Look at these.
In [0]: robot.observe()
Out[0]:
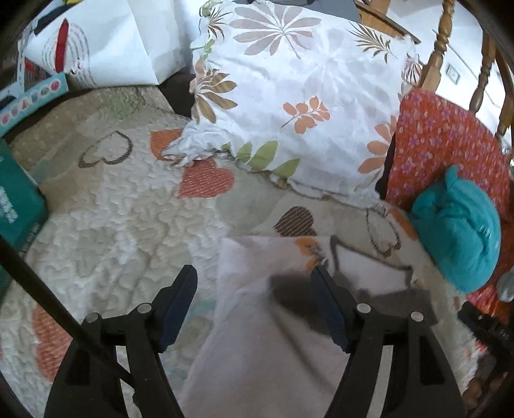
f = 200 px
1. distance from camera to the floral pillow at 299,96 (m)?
0.278 meters
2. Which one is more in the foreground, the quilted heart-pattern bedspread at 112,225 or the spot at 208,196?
the quilted heart-pattern bedspread at 112,225
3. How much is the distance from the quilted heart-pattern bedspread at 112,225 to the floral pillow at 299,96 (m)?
0.335 meters
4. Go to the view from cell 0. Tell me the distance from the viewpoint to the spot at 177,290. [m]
0.087 meters
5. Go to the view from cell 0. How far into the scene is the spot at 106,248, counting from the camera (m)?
0.178 meters
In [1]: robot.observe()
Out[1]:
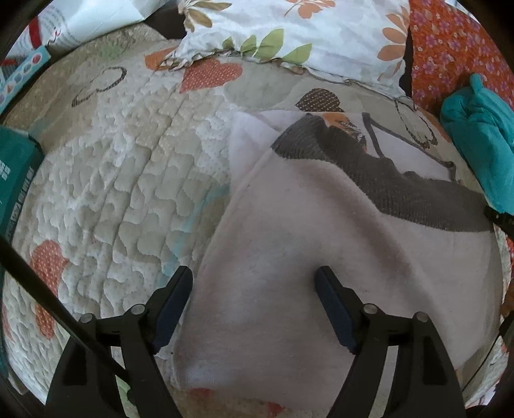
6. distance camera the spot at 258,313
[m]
0.099 meters
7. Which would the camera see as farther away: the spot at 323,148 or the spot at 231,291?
the spot at 323,148
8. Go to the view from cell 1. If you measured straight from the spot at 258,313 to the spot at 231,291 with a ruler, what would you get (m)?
0.020 meters
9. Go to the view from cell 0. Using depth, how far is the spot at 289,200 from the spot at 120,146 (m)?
0.319 meters
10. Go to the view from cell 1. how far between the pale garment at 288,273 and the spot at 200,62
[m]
0.303 meters
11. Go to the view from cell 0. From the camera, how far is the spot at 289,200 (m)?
0.315 meters
